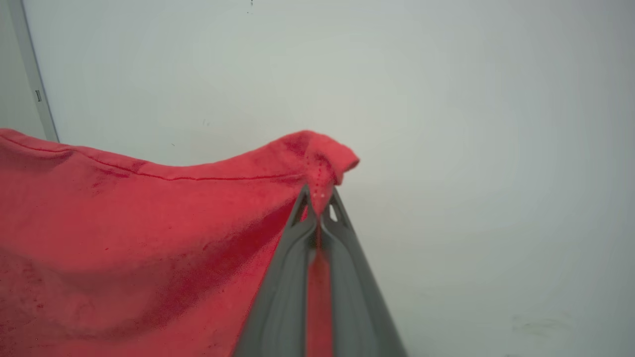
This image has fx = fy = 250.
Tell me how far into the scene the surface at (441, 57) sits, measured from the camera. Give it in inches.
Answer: 13.8
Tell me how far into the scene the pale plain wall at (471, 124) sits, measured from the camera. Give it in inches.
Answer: 13.9
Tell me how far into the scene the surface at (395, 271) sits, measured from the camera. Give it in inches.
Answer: 18.2
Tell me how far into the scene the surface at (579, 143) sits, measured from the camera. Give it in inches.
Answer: 12.4
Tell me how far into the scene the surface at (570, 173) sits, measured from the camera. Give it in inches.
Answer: 12.6
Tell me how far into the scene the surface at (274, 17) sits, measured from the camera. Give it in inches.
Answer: 16.0
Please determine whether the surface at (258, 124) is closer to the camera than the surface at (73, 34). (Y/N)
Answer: Y
